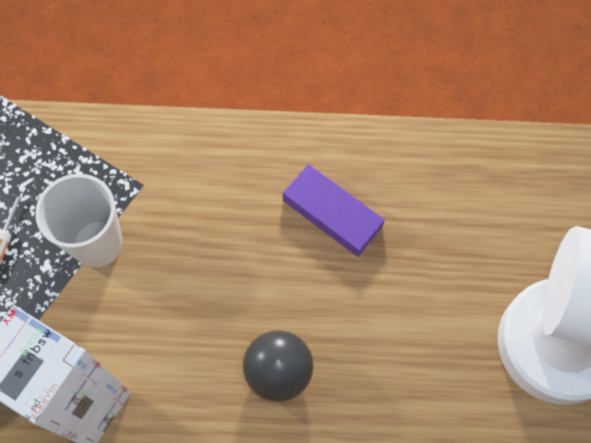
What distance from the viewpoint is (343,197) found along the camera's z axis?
2.786ft

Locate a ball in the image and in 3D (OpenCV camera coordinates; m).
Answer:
[278, 365], at (-0.015, 0.130, 0.743)

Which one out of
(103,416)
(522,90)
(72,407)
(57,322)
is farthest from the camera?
(522,90)

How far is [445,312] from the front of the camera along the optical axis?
0.829m

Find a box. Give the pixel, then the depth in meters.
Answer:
(55, 380), 0.615 meters

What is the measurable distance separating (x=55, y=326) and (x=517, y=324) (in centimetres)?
45.2

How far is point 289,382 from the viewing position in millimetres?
746

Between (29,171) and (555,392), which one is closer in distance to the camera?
(555,392)

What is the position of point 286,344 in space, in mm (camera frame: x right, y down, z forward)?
(-8, 112, 753)

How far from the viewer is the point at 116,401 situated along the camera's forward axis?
0.769 m

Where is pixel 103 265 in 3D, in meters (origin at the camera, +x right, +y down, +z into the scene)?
(-0.196, 0.045, 0.843)

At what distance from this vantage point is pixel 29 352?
0.623 metres

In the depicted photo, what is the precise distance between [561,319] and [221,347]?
1.108 ft

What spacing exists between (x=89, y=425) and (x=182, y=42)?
1.421 meters

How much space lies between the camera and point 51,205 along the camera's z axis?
0.788 metres

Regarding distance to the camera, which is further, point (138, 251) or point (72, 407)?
point (138, 251)

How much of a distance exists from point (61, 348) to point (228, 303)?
0.236 m

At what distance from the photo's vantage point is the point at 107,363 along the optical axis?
810 mm

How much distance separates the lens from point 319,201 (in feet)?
2.781
